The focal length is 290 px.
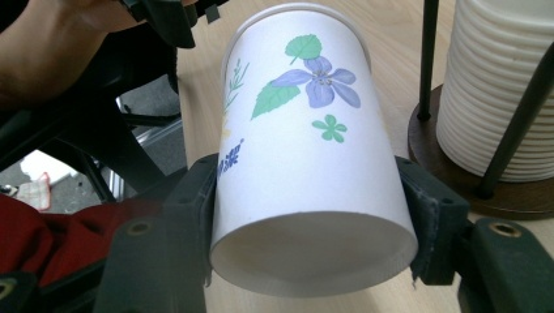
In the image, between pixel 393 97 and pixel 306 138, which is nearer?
pixel 306 138

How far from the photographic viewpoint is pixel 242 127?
70 mm

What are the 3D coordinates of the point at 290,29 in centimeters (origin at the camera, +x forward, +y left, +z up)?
(8.5, -0.4, 3.8)

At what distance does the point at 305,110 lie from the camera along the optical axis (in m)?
0.07

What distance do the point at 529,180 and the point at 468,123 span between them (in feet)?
0.17

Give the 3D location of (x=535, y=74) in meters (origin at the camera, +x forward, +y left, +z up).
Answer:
(0.089, -0.082, 0.026)

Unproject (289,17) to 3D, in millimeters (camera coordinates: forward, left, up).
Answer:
(88, -4, 43)

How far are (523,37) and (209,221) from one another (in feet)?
0.39

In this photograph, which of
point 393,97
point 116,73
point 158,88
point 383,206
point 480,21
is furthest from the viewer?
point 158,88

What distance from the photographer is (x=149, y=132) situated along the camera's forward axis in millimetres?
1416

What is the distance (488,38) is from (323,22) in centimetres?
6.9

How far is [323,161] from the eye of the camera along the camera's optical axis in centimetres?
5.7

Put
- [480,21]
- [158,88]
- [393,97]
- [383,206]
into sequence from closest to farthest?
1. [383,206]
2. [480,21]
3. [393,97]
4. [158,88]

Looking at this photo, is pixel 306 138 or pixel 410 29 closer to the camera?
pixel 306 138

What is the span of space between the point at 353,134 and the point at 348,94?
1.3 centimetres

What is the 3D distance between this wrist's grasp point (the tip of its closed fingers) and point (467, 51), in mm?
90

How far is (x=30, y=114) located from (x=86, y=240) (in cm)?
21.4

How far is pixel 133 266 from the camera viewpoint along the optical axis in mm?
52

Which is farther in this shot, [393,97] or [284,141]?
[393,97]

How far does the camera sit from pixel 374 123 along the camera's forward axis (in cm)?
6.9

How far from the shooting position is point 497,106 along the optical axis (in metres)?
0.12

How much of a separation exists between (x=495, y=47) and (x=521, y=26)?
12 millimetres

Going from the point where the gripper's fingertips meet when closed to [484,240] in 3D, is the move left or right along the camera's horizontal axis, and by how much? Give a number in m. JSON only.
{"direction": "right", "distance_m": 0.033}

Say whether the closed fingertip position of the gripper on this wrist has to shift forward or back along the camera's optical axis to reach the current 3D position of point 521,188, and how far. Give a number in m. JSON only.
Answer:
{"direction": "forward", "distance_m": 0.042}

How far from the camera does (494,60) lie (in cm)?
11.1

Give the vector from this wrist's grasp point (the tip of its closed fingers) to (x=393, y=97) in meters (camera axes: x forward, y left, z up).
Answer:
(0.120, -0.088, 0.055)

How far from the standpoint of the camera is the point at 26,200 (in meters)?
1.44
